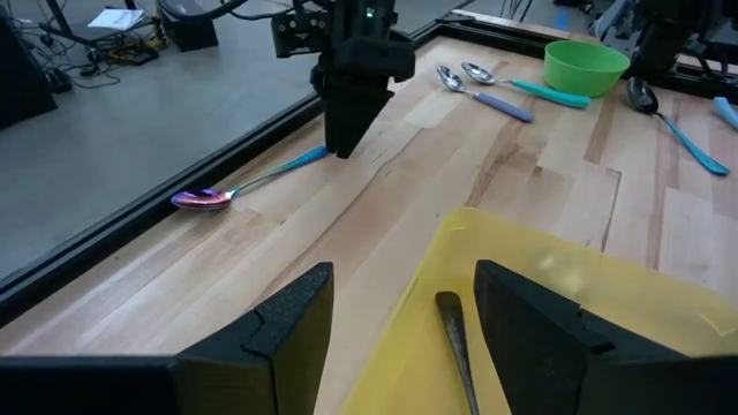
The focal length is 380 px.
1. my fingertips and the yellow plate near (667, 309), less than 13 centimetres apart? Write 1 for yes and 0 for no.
0
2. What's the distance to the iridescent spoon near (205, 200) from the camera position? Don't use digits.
thirty-five centimetres
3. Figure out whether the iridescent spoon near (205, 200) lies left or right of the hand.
left
